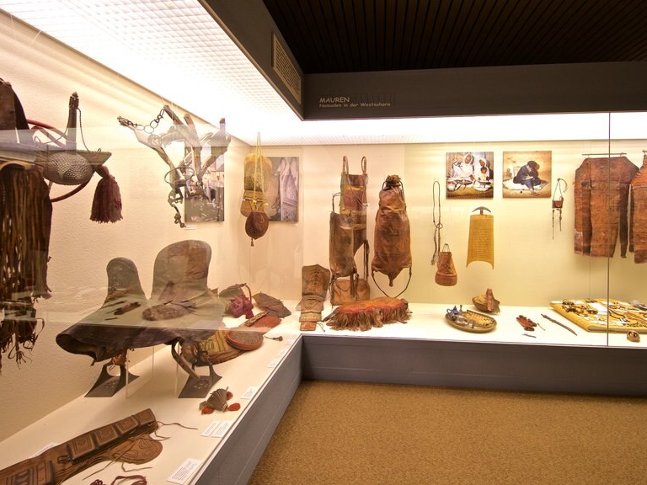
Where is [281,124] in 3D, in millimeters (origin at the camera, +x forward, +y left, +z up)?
(2797, 348, 1085)

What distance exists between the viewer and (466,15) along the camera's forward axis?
221 centimetres

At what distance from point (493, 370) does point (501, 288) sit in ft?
3.41

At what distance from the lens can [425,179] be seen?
300 centimetres

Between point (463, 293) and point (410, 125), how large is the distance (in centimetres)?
188

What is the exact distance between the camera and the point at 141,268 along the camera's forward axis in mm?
1641

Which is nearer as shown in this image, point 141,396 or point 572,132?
point 141,396

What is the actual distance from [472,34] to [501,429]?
3.15 meters

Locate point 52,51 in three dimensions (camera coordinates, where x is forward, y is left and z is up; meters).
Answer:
(1.34, 1.06, 0.76)

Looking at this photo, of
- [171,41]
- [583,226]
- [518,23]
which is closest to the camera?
[171,41]

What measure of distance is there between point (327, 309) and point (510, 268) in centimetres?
201

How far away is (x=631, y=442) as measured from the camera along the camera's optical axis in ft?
5.62

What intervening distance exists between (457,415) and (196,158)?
2.49m

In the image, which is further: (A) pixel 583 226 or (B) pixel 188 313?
(A) pixel 583 226

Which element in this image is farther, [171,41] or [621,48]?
[621,48]

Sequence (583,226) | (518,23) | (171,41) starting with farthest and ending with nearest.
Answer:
1. (583,226)
2. (518,23)
3. (171,41)

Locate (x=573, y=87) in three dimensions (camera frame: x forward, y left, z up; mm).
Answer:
(2309, -2167, 1342)

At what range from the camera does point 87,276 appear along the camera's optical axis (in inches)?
55.4

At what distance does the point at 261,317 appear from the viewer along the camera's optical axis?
2.65m

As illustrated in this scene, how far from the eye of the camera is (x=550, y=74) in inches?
92.3

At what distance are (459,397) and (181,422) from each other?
2021mm

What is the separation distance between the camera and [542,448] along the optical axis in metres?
1.74

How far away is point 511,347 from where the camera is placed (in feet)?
7.55
